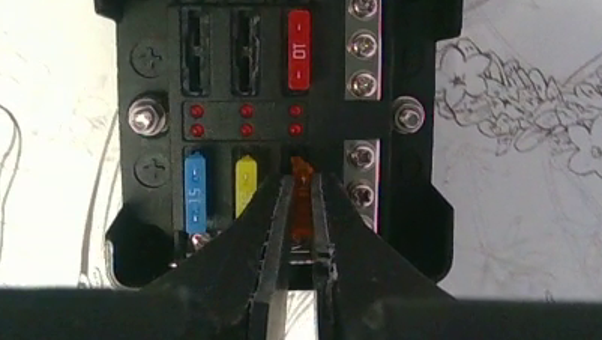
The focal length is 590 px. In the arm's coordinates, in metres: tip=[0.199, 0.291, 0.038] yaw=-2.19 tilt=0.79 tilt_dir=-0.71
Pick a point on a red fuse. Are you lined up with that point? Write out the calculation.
Red fuse: at (297, 53)
Going straight down, the gripper lands at: (280, 167)
Offset right in the image ~ 0.004 m
Offset up in the image ~ 0.035 m
Image right, in the arm's axes = (cos(yaw), sin(yaw)) = (cos(-2.19), sin(-2.19)) = (-0.580, -0.814)
Image up, in the arm's axes = (-sin(yaw), cos(yaw)) = (0.814, -0.580)
Move = offset right * image right + offset up * image up = 0.004 * (-0.580, -0.814) + 0.035 * (0.814, -0.580) = (0.026, -0.024) m
Target = tip + move = (0.199, 0.291) + (0.026, -0.024) = (0.225, 0.267) m
Distance to move = sqrt(0.026**2 + (-0.024)**2) = 0.035 m
Lined up (within 0.02 m)? 0.035 >= 0.02, so no
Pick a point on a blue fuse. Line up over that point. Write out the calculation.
Blue fuse: at (194, 188)
Going straight down, the gripper lands at: (280, 167)
Offset right in the image ~ -0.023 m
Offset up in the image ~ 0.001 m
Image right, in the arm's axes = (cos(yaw), sin(yaw)) = (cos(-2.19), sin(-2.19)) = (-0.580, -0.814)
Image up, in the arm's axes = (-sin(yaw), cos(yaw)) = (0.814, -0.580)
Move = offset right * image right + offset up * image up = -0.023 * (-0.580, -0.814) + 0.001 * (0.814, -0.580) = (0.014, 0.018) m
Target = tip + move = (0.199, 0.291) + (0.014, 0.018) = (0.213, 0.309) m
Distance to move = sqrt(0.014**2 + 0.018**2) = 0.023 m
Lined up to begin with (within 0.02 m)? 0.023 >= 0.02, so no
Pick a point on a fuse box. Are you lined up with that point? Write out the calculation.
Fuse box: at (425, 9)
Going straight down, the gripper lands at: (280, 167)
Offset right in the image ~ 0.038 m
Offset up in the image ~ 0.045 m
Image right, in the arm's axes = (cos(yaw), sin(yaw)) = (cos(-2.19), sin(-2.19)) = (-0.580, -0.814)
Image up, in the arm's axes = (-sin(yaw), cos(yaw)) = (0.814, -0.580)
Move = offset right * image right + offset up * image up = 0.038 * (-0.580, -0.814) + 0.045 * (0.814, -0.580) = (0.015, -0.057) m
Target = tip + move = (0.199, 0.291) + (0.015, -0.057) = (0.214, 0.234) m
Distance to move = sqrt(0.015**2 + (-0.057)**2) = 0.059 m
Lined up (within 0.02 m)? 0.059 >= 0.02, so no
